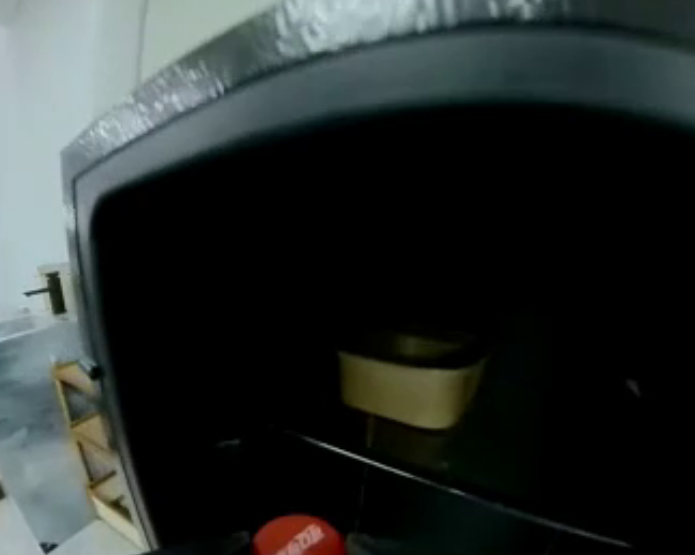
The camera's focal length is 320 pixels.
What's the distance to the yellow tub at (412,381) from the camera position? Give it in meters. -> 0.214 m from the camera.
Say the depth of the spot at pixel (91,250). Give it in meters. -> It's 0.121 m away.
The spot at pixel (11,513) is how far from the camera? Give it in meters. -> Around 0.732 m.
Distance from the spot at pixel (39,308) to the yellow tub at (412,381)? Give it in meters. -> Straight line: 2.024 m.
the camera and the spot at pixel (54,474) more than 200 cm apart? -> no
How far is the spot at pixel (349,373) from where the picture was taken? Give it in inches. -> Estimated at 9.4 in.
